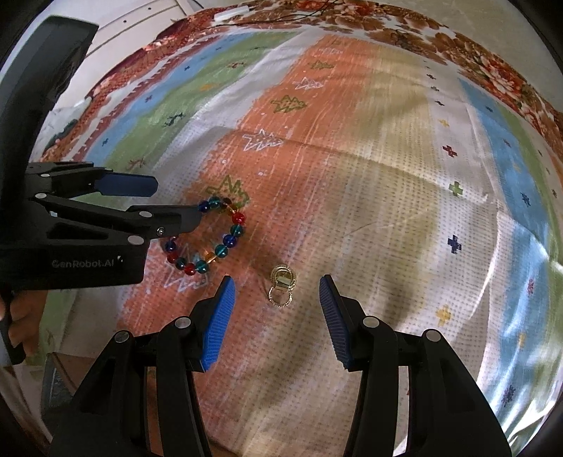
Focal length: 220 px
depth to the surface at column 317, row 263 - 14.2 cm
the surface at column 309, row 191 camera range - 16.6 cm
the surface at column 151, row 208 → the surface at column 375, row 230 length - 14.6 cm
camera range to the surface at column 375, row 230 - 14.6 cm
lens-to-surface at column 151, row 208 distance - 10.1 cm
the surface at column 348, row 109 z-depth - 20.5 cm
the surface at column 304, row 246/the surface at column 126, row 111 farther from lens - the surface at column 126, row 111
